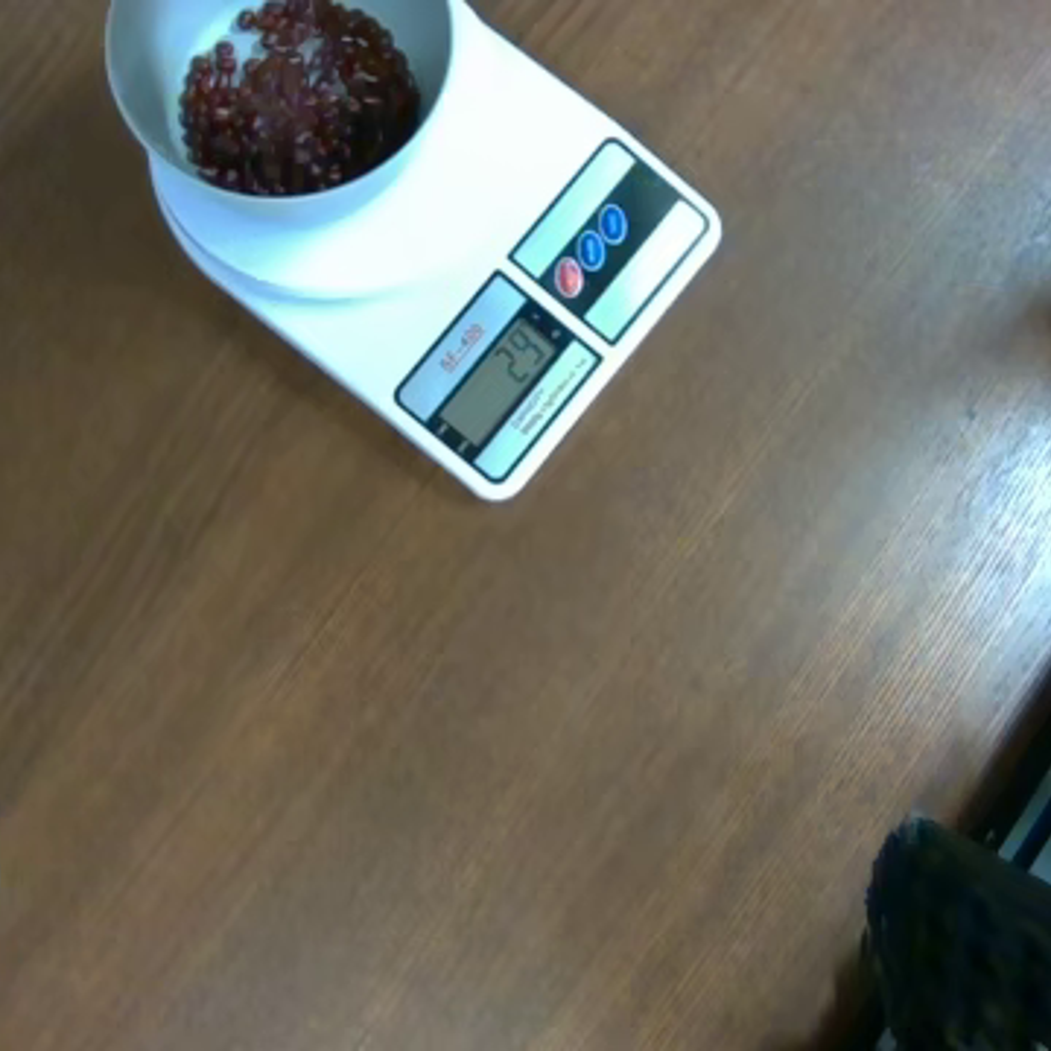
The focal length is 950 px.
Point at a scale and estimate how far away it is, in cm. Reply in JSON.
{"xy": [474, 296], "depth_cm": 37.7}
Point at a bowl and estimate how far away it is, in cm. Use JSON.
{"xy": [162, 54], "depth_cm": 35.0}
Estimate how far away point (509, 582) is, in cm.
38.6
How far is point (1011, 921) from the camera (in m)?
0.076
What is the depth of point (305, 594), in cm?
38.5
